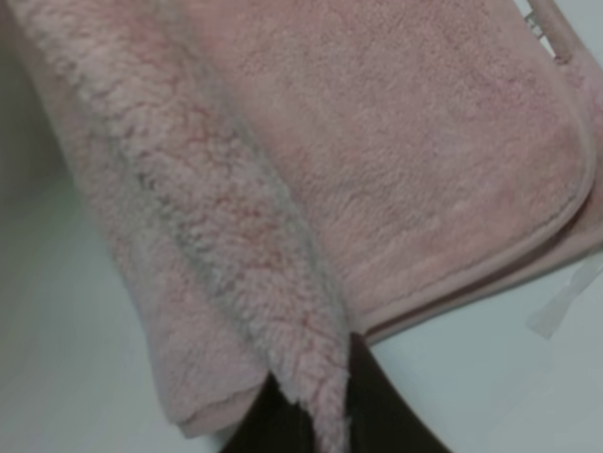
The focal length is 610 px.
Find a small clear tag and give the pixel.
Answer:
[568, 295]

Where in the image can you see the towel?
(407,133)

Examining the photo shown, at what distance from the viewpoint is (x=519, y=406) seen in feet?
0.786

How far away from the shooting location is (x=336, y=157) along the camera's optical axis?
23.0cm

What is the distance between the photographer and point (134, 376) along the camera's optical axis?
238 millimetres

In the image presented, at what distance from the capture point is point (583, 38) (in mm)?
250

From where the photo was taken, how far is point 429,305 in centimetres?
23.6

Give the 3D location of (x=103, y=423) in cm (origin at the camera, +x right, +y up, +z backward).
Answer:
(-7.6, -7.6, -23.6)

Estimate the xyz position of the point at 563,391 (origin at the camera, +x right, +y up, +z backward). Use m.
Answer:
(0.102, -0.064, -0.240)

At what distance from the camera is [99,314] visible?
0.240m

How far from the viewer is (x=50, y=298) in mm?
240

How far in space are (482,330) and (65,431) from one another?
16.6cm

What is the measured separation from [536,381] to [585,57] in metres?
0.128

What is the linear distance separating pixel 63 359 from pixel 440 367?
0.146m

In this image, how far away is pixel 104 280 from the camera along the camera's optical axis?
0.240 m

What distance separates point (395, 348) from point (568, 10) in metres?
0.154
